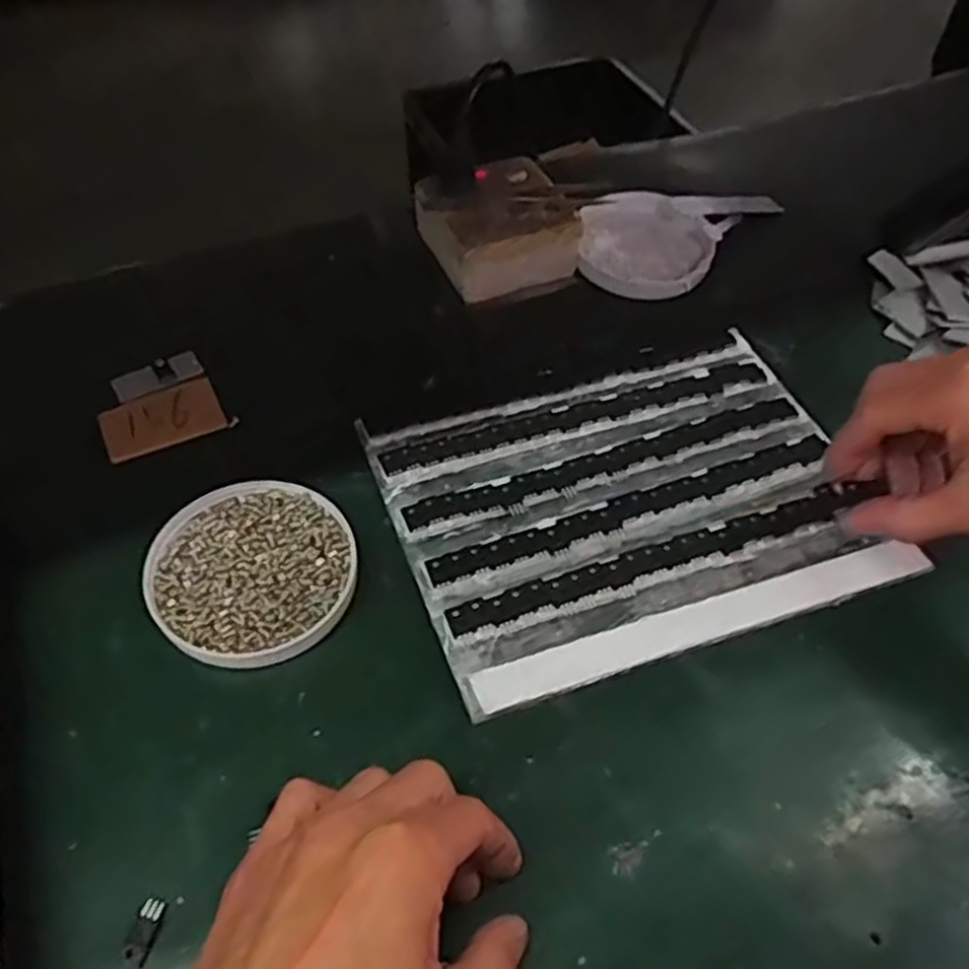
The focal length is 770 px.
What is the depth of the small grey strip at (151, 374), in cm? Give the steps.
Endpoints: (113, 391), (199, 360)
Physical size ~ 5.5 cm
Size in pixels = sqrt((199 - 113)**2 + (391 - 360)**2) = 91 px
Depth = focal length * physical size / size in pixels = 770 * 5.5 / 91 = 46.5 cm
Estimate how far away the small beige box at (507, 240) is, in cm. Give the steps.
Endpoints: (426, 245), (576, 212)
Physical size ~ 10.6 cm
Size in pixels = sqrt((576 - 426)**2 + (245 - 212)**2) = 154 px
Depth = focal length * physical size / size in pixels = 770 * 10.6 / 154 = 53.0 cm
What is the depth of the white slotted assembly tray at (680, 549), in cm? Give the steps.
Endpoints: (411, 571), (827, 436)
Physical size ~ 23.0 cm
Size in pixels = sqrt((827 - 411)**2 + (571 - 436)**2) = 437 px
Depth = focal length * physical size / size in pixels = 770 * 23.0 / 437 = 40.5 cm
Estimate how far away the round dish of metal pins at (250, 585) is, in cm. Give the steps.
Endpoints: (142, 574), (358, 574)
Physical size ~ 10.6 cm
Size in pixels = 358 - 142 = 216 px
Depth = focal length * physical size / size in pixels = 770 * 10.6 / 216 = 37.8 cm
